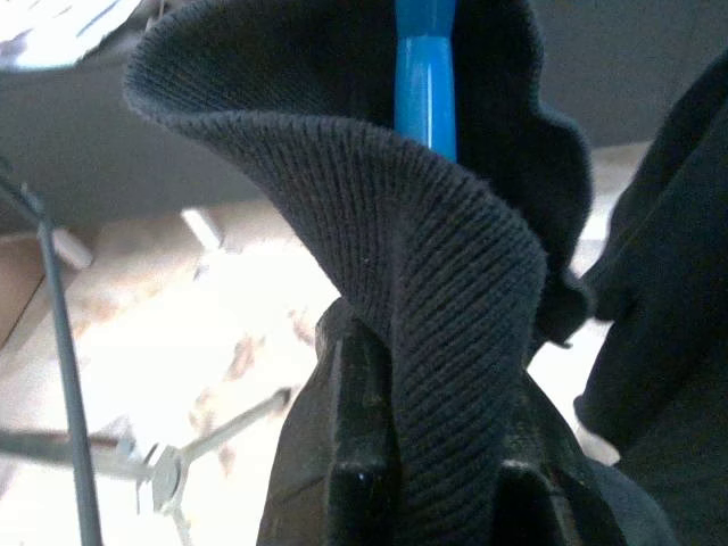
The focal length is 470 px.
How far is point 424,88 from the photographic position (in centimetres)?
8.0

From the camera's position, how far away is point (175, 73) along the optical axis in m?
0.069

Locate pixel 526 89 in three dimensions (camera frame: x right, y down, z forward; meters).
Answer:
(0.029, -0.034, 0.084)

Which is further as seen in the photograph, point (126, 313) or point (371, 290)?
point (126, 313)

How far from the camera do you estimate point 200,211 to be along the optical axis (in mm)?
1104

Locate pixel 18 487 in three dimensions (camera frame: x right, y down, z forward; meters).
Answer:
(-0.667, 0.408, 0.882)

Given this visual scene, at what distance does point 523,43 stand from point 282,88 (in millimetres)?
43

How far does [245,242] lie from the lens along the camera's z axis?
116.5cm

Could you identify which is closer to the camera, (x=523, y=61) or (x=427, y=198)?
(x=427, y=198)

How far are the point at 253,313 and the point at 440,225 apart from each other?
1.004 metres

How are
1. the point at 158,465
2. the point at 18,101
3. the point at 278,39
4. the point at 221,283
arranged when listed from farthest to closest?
1. the point at 221,283
2. the point at 18,101
3. the point at 158,465
4. the point at 278,39

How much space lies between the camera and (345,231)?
64mm

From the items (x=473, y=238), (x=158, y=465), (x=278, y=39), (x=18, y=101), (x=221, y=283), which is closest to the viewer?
(x=473, y=238)

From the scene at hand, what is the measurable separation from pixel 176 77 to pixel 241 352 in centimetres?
94.3

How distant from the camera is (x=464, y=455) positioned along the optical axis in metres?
0.054

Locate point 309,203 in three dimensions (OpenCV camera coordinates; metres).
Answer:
(-0.008, -0.010, 0.063)

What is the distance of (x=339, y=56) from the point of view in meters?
0.087

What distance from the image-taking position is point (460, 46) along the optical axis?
8.7cm

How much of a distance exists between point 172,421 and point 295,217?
3.146ft

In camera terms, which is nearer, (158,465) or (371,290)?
(371,290)

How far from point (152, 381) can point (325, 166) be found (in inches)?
40.89

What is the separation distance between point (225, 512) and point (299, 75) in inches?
33.33

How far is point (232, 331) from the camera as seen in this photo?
39.41 inches
